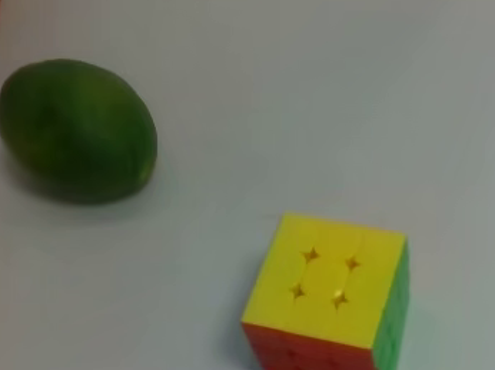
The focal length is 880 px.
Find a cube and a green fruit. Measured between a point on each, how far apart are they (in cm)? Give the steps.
Cube: pixel (324, 316), depth ≈ 33.1 cm
Green fruit: pixel (73, 120), depth ≈ 39.3 cm
Offset across the image ≈ 14.1 cm
Depth offset = 39.3 - 33.1 = 6.2 cm
Distance = sqrt(offset across the image^2 + depth offset^2) = sqrt(14.1^2 + 6.2^2) = 15.4 cm
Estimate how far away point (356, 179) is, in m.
0.430
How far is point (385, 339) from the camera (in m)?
0.344
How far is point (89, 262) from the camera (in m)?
0.416
